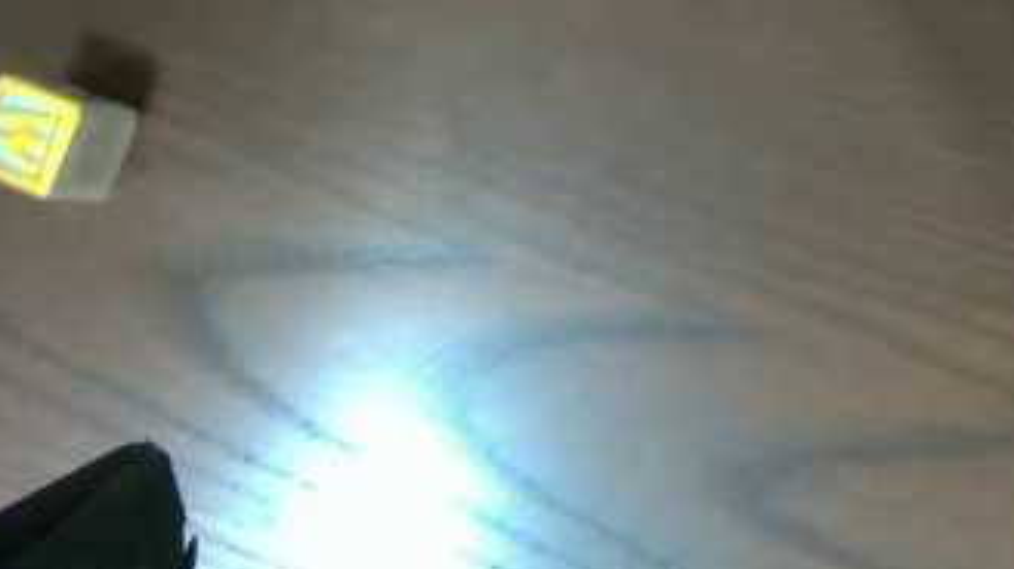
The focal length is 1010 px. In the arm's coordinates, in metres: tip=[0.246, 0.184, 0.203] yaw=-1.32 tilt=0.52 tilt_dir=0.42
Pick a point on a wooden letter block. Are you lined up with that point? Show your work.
Wooden letter block: at (51, 143)
Spot straight below the gripper: (726, 326)
Offset right in the picture: about -0.201 m
Offset up in the picture: about 0.055 m
Picture right, in the arm's axes = (cos(yaw), sin(yaw)) = (cos(-1.32), sin(-1.32)) = (0.248, -0.969)
Picture up, in the arm's axes = (-sin(yaw), cos(yaw)) = (0.969, 0.248)
Move = offset right * picture right + offset up * picture up = -0.201 * (0.248, -0.969) + 0.055 * (0.969, 0.248) = (0.003, 0.208) m
Goal = tip + move = (0.246, 0.184) + (0.003, 0.208) = (0.249, 0.392) m
Distance to move = sqrt(0.003^2 + 0.208^2) = 0.208 m
Lined up (within 0.02 m)? 0.208 >= 0.02, so no
